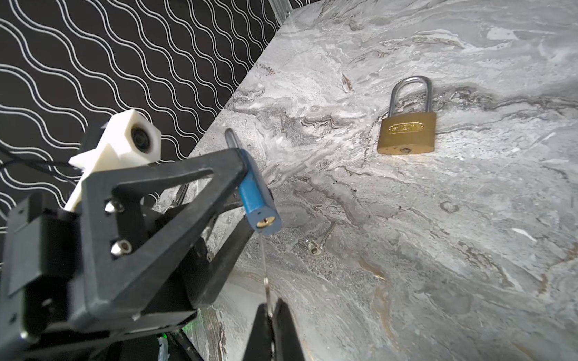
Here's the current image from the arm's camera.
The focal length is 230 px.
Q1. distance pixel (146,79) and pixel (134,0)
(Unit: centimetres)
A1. I'd say 13.1 cm.

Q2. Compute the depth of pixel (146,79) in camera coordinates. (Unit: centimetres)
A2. Depth: 46.4 cm.

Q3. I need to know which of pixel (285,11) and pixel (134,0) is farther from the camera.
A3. Pixel (285,11), by depth.

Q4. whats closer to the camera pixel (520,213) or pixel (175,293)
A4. Looks like pixel (175,293).

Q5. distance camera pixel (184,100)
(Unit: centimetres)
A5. I'd say 53.5 cm.

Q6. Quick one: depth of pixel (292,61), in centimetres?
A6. I'd estimate 50.9 cm.

